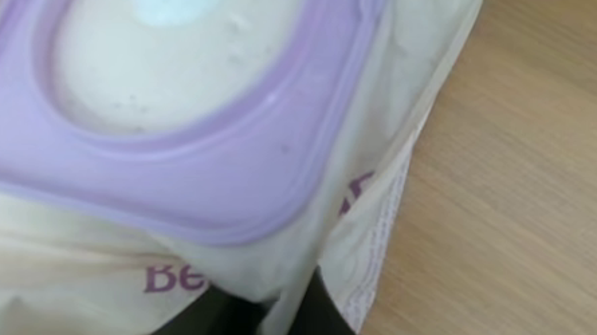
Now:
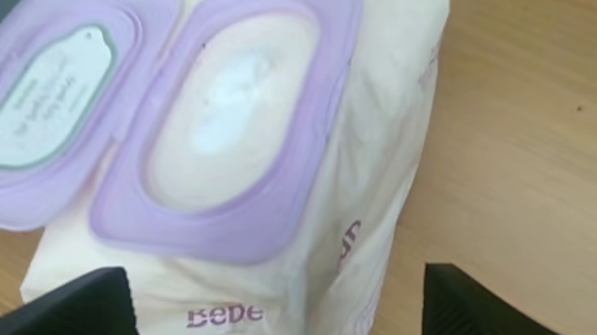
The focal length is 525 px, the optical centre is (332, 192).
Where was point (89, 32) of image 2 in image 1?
out of view
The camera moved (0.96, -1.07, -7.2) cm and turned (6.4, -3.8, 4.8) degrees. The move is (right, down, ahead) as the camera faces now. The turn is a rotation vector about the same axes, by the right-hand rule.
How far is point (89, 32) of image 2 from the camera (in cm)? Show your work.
In image 1: out of view, so can't triangulate
Depth by eye ≈ 19.6 cm
